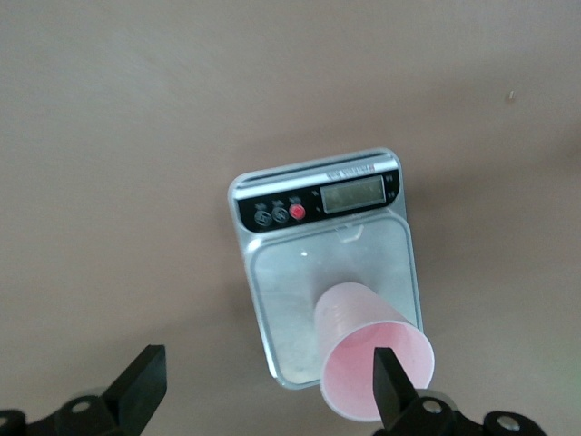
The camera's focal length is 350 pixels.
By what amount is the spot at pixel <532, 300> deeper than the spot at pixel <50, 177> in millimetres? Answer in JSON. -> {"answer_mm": 91}
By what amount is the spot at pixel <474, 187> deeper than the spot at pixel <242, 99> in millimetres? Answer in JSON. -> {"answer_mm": 46}
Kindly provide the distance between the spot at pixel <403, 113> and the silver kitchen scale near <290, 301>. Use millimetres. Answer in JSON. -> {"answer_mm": 192}
